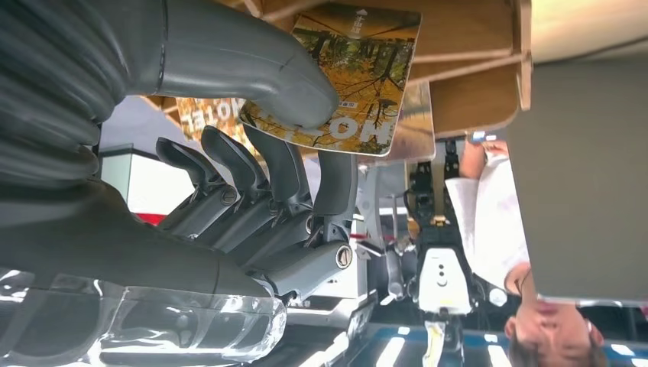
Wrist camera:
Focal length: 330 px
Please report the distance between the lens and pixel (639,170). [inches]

10.6 in

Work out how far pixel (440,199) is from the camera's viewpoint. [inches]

82.1 in

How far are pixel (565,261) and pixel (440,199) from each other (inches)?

75.6 in

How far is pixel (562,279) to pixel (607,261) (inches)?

1.3 in

